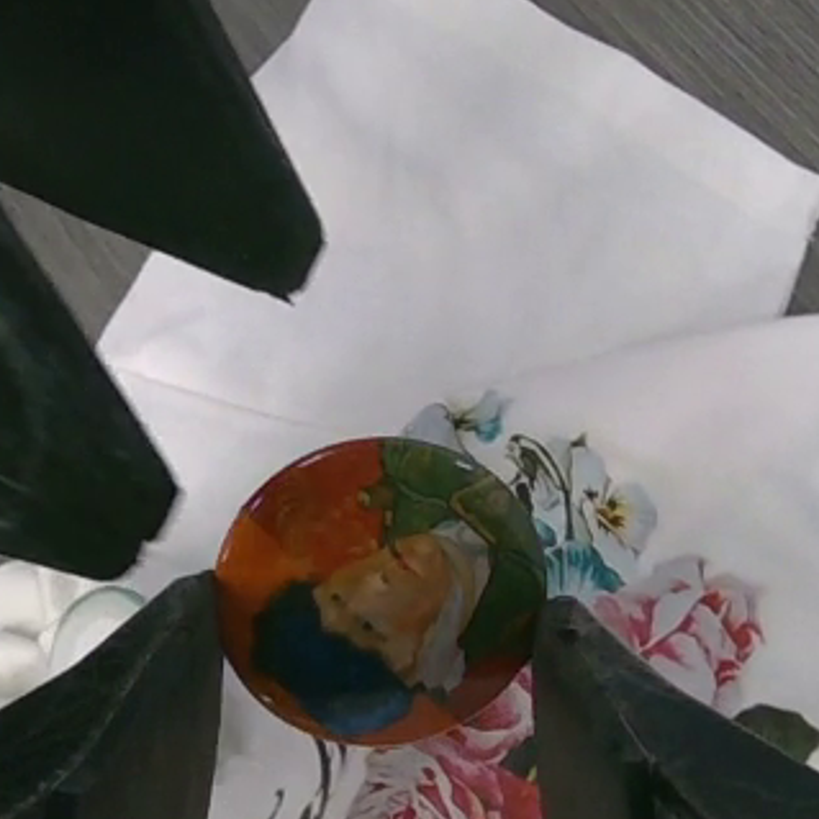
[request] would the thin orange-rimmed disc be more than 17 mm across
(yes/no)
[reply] Yes
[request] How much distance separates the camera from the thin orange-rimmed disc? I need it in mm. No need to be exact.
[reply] About 139 mm
